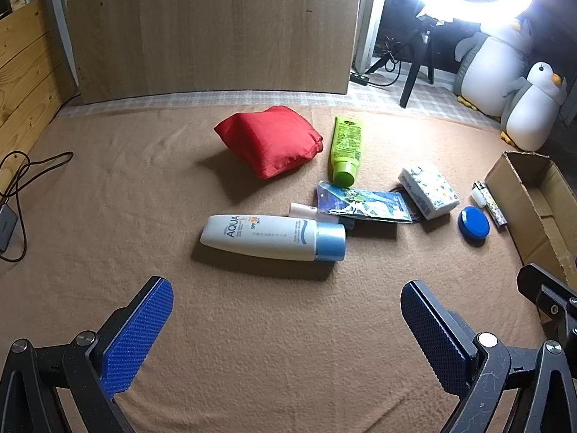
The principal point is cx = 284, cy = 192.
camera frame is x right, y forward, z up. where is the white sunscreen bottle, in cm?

-1.7, 26.7, -3.8

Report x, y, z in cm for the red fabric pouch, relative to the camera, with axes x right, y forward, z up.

-1.5, 32.8, 7.0

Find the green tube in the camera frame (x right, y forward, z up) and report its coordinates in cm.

9.0, 40.4, 10.0

